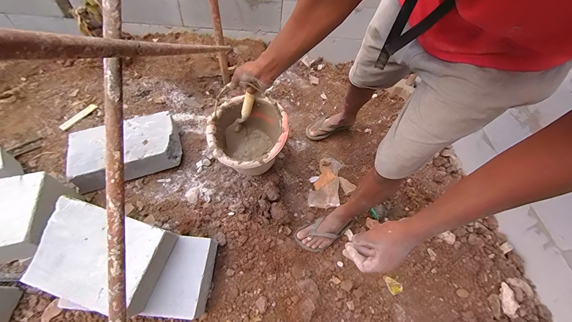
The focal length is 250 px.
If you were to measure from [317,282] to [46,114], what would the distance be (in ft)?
3.979

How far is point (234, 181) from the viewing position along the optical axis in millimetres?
944

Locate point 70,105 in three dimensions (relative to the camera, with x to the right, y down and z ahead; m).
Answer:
(-0.873, -0.224, 1.008)

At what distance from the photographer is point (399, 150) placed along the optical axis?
0.580 meters

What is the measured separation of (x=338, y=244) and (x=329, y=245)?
4.5 centimetres

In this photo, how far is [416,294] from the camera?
36.24 inches

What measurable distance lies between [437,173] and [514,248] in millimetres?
423

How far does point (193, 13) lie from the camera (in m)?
1.463

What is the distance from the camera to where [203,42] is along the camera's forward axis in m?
1.485

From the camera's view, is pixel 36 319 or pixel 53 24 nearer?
pixel 36 319

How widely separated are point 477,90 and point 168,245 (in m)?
0.783

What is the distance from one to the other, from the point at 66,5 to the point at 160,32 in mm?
435

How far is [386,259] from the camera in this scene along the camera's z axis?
1.469 feet

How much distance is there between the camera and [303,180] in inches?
45.12

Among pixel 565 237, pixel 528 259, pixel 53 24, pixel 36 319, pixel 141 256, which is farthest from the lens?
pixel 53 24

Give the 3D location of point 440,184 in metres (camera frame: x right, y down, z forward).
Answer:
(0.771, 0.115, 1.241)

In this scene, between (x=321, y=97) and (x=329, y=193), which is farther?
(x=321, y=97)

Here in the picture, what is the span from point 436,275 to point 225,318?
0.797 meters

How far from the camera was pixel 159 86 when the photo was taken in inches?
45.52

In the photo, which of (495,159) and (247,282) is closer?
(495,159)

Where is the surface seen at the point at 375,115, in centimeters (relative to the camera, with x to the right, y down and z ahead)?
(54.4, -27.7, 151.4)

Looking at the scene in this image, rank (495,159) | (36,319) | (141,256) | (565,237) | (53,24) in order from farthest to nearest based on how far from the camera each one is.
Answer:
1. (53,24)
2. (565,237)
3. (36,319)
4. (141,256)
5. (495,159)

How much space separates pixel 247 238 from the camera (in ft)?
2.684
